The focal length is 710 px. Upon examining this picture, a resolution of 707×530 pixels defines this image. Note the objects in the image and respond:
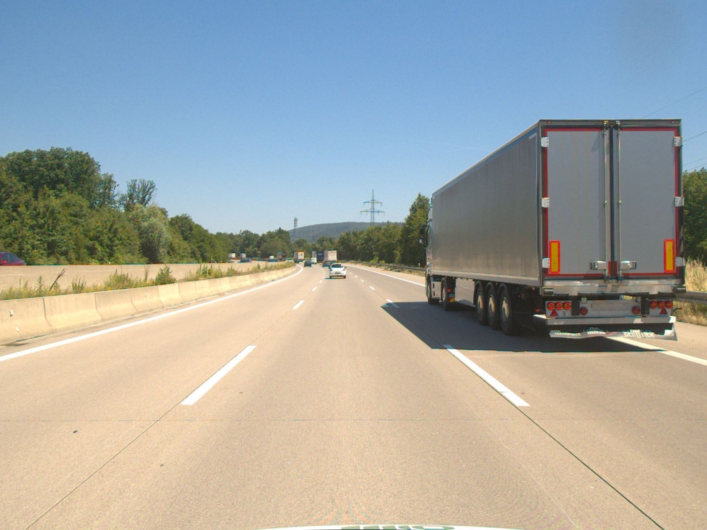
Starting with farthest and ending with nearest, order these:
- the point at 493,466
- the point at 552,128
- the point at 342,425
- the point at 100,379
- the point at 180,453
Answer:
the point at 552,128
the point at 100,379
the point at 342,425
the point at 180,453
the point at 493,466

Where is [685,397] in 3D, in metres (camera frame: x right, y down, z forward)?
(3.73, 1.42, 7.99)

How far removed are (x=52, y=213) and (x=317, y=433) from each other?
78.4m

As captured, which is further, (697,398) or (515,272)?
(515,272)

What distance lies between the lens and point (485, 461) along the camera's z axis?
546 cm

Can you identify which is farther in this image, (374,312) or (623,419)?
(374,312)

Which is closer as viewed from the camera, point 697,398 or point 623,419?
point 623,419

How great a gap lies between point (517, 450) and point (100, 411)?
424 cm

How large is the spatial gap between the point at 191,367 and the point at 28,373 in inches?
86.8

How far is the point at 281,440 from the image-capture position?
6126 mm

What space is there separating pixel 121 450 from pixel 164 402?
6.80 feet

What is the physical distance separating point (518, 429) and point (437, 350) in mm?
5882

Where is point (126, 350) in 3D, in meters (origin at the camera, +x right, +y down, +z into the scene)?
(-4.08, 1.46, 12.87)

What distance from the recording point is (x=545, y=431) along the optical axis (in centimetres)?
640

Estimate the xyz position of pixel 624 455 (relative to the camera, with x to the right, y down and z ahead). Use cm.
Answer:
(215, 144, 564)

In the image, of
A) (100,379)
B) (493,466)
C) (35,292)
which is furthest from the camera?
(35,292)

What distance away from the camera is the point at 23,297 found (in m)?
19.2

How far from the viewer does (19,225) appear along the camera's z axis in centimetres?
6882

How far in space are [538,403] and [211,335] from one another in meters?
9.36

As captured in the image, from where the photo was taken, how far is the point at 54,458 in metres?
5.66

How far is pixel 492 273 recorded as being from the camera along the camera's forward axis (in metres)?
16.5

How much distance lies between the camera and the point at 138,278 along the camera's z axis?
96.9 feet

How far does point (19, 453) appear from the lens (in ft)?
18.8
